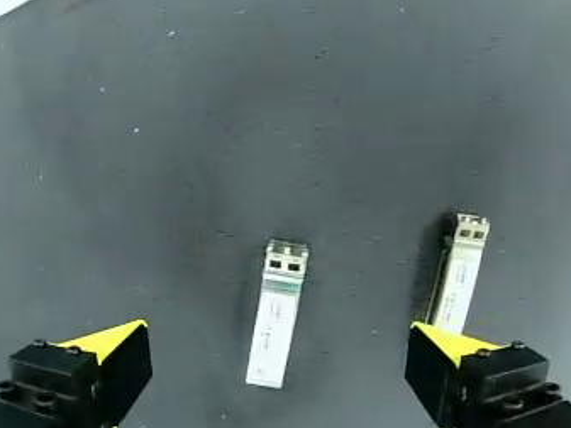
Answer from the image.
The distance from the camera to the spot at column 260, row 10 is 12.5 centimetres.
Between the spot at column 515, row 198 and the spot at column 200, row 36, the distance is 14.7 centimetres.
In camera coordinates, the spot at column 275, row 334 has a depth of 12.4 centimetres.
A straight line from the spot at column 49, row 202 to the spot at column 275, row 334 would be 10.8 centimetres long.
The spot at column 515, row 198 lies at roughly 13.0 centimetres from the camera.
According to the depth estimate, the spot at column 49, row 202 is 12.8 centimetres from the camera.
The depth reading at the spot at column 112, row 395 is 7.4 centimetres.
